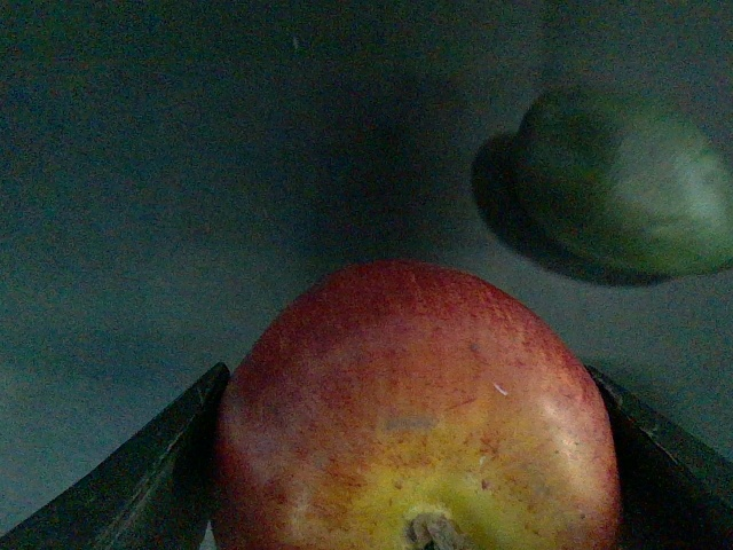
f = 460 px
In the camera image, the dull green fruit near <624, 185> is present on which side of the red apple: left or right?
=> Right
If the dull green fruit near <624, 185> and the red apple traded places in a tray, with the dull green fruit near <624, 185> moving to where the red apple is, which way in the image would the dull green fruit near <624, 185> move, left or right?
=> Left
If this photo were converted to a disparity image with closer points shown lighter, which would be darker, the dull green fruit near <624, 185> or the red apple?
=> The dull green fruit
